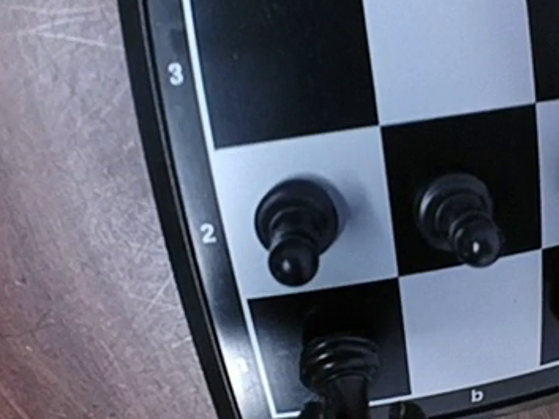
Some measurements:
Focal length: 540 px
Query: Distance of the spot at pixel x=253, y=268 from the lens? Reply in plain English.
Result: 10.8 centimetres, roughly.
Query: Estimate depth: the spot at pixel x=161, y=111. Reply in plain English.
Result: Close to 9.9 centimetres.
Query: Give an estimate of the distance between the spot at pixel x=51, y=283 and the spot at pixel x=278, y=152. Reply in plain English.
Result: ~7.3 centimetres
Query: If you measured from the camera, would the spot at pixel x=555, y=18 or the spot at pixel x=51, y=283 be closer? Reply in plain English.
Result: I'd say the spot at pixel x=555, y=18.
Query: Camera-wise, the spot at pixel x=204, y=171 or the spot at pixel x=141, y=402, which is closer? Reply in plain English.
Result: The nearer one is the spot at pixel x=204, y=171.
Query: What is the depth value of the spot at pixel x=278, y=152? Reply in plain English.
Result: Around 10.0 centimetres.
